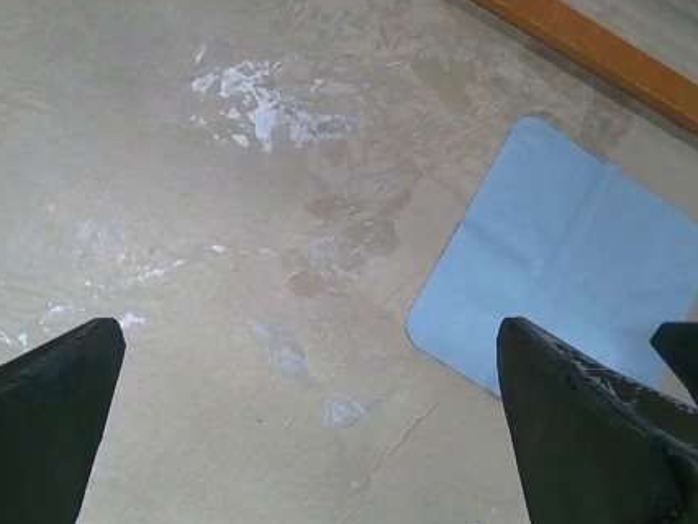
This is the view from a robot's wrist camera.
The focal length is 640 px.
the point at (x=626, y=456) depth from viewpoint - 0.085 m
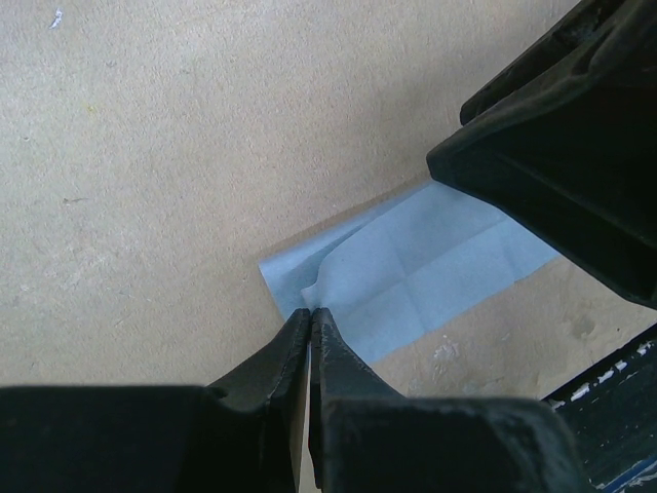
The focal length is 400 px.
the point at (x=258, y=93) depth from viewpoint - 0.150 m
